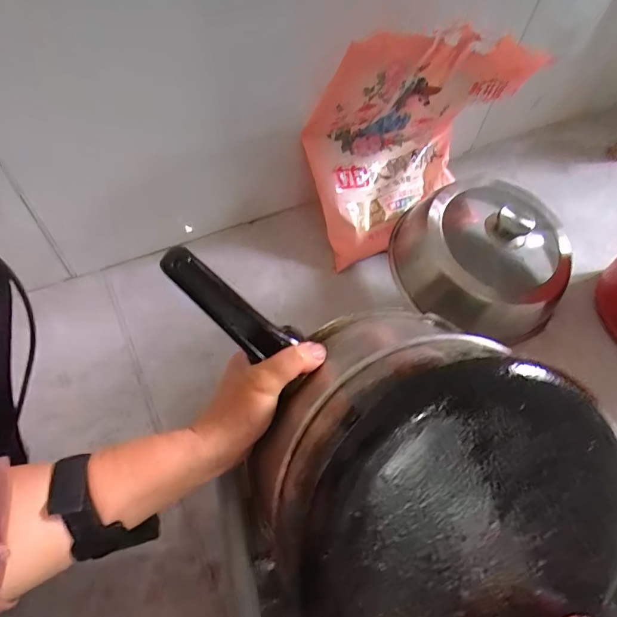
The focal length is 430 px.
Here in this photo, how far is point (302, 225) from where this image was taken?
2.468 feet

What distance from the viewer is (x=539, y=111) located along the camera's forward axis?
857 millimetres

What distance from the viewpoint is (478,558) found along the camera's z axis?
26.3 centimetres

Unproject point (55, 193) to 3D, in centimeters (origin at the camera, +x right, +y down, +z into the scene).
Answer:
(-35.8, -16.2, 60.1)

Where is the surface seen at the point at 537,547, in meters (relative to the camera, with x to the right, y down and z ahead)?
(0.146, 0.153, 0.272)

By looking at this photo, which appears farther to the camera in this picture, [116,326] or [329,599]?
[116,326]

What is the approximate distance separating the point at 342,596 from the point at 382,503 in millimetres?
57

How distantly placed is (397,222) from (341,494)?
53.4 centimetres

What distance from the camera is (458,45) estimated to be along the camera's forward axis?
536 millimetres

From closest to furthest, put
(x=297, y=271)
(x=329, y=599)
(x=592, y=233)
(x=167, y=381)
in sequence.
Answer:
(x=329, y=599), (x=167, y=381), (x=297, y=271), (x=592, y=233)

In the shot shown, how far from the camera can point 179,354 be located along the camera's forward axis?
0.60 m

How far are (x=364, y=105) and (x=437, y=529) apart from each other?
541mm

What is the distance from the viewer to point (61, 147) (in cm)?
53.4

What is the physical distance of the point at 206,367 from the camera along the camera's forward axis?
23.50 inches

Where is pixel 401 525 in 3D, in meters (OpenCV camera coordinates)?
(0.054, 0.126, 0.246)

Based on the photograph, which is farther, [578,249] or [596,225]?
[596,225]

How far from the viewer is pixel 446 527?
25.4 cm

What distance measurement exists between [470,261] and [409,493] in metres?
0.47

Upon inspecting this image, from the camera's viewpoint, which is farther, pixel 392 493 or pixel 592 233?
pixel 592 233

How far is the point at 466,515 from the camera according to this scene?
10.10 inches

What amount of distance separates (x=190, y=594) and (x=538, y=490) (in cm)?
38.3

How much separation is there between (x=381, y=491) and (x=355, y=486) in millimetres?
15

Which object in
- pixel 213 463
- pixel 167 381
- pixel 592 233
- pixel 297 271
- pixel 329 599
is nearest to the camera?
pixel 329 599
